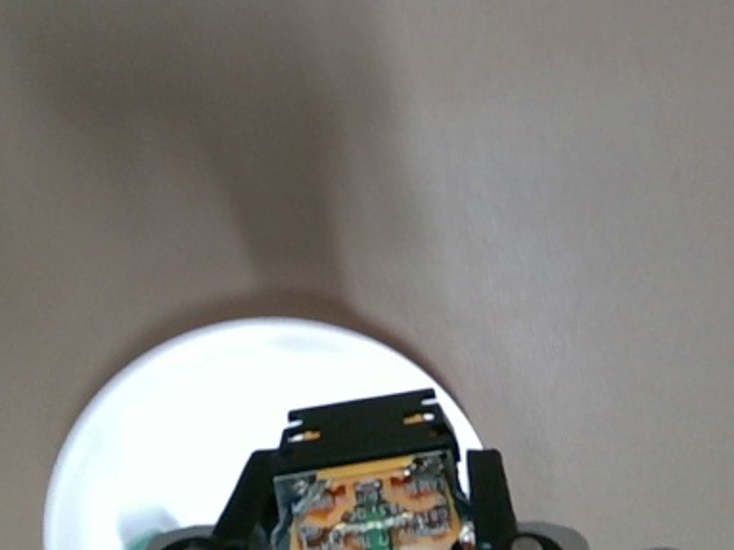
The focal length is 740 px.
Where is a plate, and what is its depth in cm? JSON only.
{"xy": [173, 426], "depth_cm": 30.4}
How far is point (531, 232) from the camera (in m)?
0.315
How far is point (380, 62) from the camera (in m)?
0.302
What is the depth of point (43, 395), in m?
0.308
